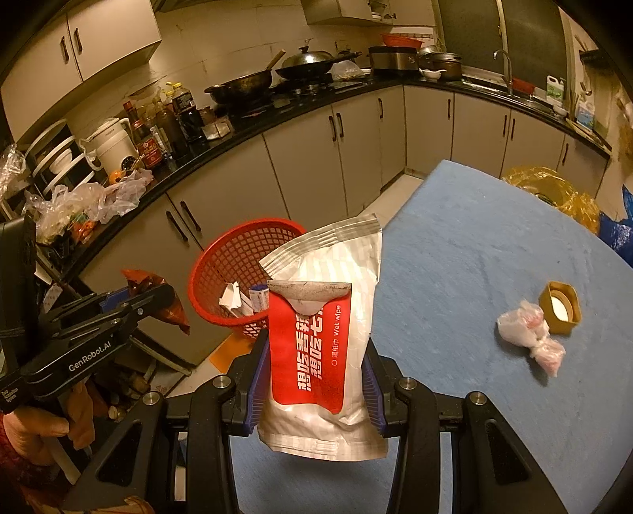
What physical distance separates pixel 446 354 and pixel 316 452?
0.618 ft

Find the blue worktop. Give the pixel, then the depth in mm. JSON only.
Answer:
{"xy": [466, 244], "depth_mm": 305}

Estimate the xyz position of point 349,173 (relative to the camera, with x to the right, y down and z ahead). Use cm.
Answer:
(20.5, -53.4, 122.5)

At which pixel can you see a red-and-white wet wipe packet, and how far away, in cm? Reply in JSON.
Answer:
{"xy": [319, 347], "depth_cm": 10.4}

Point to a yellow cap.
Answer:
(561,308)

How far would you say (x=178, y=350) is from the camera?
905 millimetres

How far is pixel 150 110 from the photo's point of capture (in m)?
0.526

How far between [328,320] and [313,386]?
1.30 inches

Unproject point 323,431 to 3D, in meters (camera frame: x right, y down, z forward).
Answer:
(0.005, 0.077, 0.099)

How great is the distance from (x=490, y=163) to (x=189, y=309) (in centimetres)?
184.7

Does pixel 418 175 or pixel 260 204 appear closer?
pixel 260 204

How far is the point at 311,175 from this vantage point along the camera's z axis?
1.027 m

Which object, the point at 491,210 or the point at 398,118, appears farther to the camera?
the point at 398,118

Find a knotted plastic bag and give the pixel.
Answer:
(530, 332)

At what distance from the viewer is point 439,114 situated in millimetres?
1151

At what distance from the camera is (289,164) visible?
907mm

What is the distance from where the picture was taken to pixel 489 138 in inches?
39.74

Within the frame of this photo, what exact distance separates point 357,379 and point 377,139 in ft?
4.810

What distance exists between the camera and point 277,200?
3.140 ft

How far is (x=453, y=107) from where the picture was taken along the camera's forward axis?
1.044 meters

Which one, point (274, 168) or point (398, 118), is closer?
point (274, 168)
